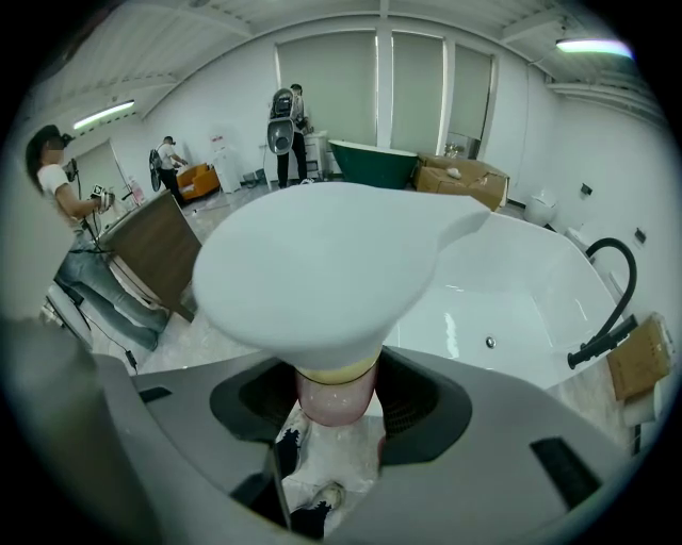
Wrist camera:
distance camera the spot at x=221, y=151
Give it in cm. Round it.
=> Approx. 200 centimeters
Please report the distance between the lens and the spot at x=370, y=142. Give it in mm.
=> Approx. 2118 millimeters
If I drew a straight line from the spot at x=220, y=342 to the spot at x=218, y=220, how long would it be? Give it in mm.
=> Approx. 1718 millimeters
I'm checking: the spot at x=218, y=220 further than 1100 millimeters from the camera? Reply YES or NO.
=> YES
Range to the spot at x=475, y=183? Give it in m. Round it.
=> Approx. 1.12 meters
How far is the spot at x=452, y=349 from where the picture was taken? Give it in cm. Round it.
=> Approx. 54 centimeters
